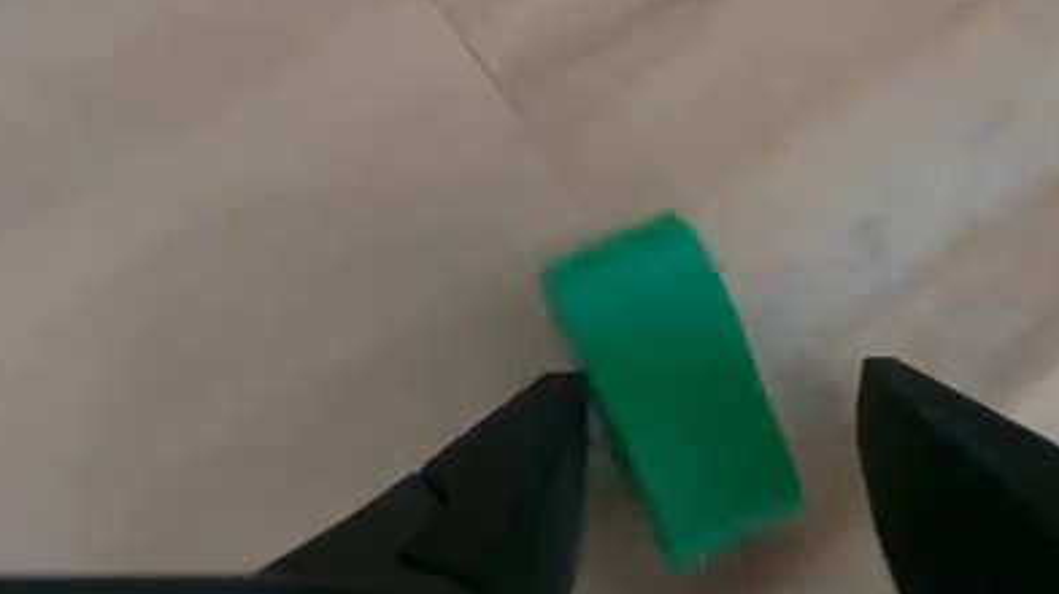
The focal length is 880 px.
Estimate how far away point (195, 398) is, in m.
0.11
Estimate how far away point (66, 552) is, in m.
0.10
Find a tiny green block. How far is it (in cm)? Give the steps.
Location: (674, 390)
Endpoints: (607, 235), (751, 538)
Size in the image = √((751 − 607)² + (538 − 235)²) = 335 px
Real size ≈ 3.7 cm
Depth = focal length × real size ÷ size in the image = 880 × 3.7 ÷ 335 = 9.7 cm
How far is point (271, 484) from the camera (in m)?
0.11
